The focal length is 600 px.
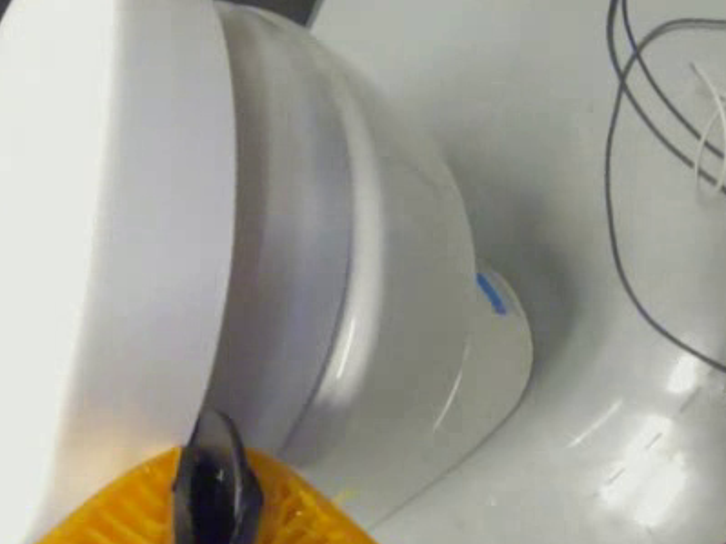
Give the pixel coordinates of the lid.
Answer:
(73, 255)

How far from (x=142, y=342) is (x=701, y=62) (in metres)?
0.52

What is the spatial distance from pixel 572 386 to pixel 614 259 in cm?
12.0

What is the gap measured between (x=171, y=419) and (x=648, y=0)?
0.59 m

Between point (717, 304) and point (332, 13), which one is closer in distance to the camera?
point (717, 304)

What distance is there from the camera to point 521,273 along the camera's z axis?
51.2 centimetres

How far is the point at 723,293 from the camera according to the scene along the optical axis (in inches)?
15.62

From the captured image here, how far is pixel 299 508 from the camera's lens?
116 mm

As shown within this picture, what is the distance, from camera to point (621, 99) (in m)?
0.49

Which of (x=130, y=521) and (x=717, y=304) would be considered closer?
(x=130, y=521)

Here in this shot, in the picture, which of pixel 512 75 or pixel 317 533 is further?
pixel 512 75

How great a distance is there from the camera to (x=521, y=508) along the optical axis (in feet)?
1.45

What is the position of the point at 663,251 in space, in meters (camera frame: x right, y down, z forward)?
(0.244, -0.012, 0.437)

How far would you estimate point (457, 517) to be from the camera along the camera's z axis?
468 millimetres

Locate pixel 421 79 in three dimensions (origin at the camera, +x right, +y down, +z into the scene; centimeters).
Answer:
(7.4, -24.4, 64.1)

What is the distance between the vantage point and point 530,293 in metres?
0.50

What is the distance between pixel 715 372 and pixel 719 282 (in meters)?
0.07

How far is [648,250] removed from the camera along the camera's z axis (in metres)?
0.45
